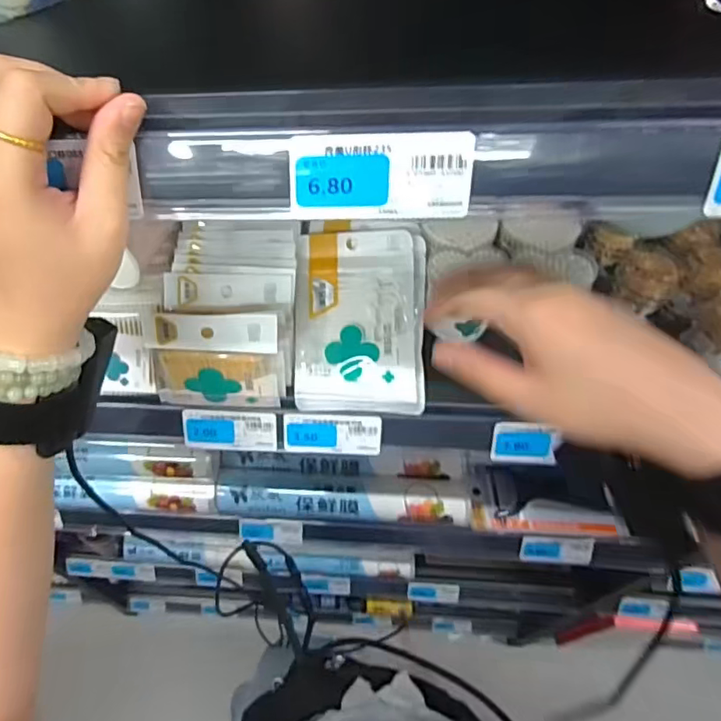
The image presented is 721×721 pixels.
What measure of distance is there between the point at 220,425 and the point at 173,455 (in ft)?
0.65

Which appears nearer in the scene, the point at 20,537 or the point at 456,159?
the point at 456,159

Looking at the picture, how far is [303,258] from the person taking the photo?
0.45 metres

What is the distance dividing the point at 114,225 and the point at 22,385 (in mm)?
85

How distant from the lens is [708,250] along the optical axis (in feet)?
1.53

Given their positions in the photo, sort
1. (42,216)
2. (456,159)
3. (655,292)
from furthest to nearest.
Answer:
(655,292) → (456,159) → (42,216)

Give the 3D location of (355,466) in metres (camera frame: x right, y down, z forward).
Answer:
(-0.014, 0.124, 0.707)

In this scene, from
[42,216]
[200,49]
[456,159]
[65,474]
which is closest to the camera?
[42,216]

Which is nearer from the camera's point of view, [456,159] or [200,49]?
[456,159]

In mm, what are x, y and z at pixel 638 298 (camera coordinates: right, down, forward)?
(217, -56, 470)

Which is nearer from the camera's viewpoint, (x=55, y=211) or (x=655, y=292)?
(x=55, y=211)

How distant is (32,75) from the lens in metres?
0.17

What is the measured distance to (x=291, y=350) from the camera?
1.476ft

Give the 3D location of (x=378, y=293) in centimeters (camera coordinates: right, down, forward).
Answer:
(1.2, -5.8, 44.6)

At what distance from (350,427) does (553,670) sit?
100.0 cm

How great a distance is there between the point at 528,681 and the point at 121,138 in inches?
52.52

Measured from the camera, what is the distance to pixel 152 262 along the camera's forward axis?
416 millimetres

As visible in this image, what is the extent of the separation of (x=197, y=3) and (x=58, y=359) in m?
0.33

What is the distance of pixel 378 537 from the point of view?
2.869 ft

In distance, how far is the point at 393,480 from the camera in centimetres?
70.5

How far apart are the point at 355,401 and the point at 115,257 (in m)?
0.26

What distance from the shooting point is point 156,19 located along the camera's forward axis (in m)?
0.36

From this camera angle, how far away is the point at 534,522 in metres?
0.73
